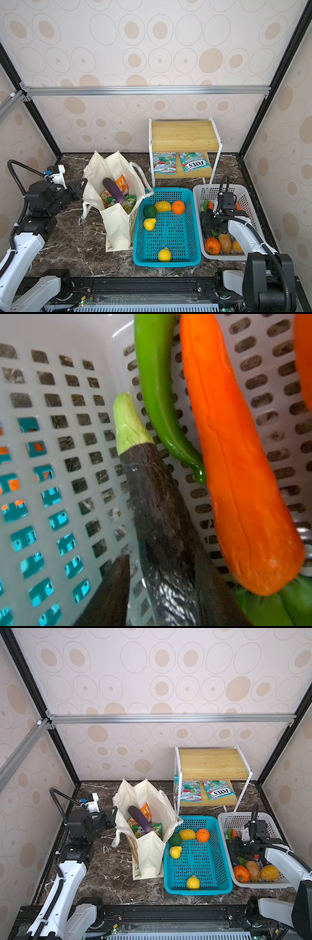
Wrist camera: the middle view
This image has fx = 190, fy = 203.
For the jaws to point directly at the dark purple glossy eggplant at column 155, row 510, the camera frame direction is up.
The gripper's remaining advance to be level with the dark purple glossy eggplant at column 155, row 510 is 1.3 cm.
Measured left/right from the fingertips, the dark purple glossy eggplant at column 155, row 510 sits 0.2 cm to the left.
